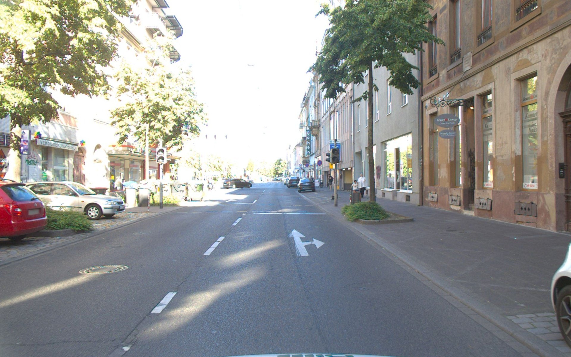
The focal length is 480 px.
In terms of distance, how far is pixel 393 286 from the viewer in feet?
22.8

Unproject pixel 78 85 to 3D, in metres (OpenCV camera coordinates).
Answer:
(-7.03, -2.85, 15.99)

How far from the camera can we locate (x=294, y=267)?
26.9 feet

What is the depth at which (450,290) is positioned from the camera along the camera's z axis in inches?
263

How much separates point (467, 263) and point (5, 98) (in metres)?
11.0

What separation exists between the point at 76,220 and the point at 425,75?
50.0 ft

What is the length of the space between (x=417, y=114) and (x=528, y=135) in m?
8.76

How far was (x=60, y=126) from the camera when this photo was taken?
2760cm

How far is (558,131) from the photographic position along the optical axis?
11.4 m

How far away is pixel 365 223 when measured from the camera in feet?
50.2

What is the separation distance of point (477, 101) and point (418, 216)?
4161 mm

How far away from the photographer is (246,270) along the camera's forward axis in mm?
7963

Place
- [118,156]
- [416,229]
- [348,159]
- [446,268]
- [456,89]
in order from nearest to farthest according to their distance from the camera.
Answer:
[446,268], [416,229], [456,89], [118,156], [348,159]

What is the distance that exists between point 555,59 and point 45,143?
23.5 m

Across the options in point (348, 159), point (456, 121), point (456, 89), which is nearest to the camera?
point (456, 121)

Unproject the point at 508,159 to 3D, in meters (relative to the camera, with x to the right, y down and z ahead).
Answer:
(6.24, -0.43, 13.73)

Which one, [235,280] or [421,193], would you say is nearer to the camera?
[235,280]

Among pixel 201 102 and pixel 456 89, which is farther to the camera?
pixel 201 102

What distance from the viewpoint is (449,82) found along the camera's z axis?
1794cm

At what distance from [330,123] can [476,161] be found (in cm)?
4221

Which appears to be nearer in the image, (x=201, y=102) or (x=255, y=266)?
(x=255, y=266)

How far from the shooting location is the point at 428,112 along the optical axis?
20827mm

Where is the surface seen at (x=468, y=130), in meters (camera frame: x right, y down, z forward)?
(6.26, -1.52, 16.88)
